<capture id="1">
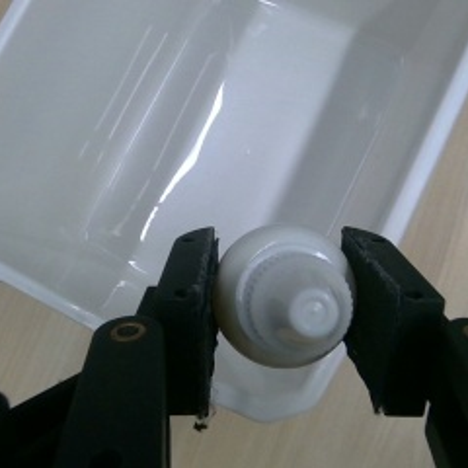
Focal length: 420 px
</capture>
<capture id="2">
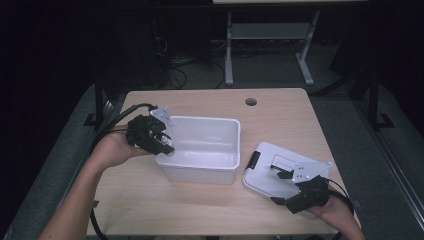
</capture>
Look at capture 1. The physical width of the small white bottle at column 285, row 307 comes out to 0.028 meters.
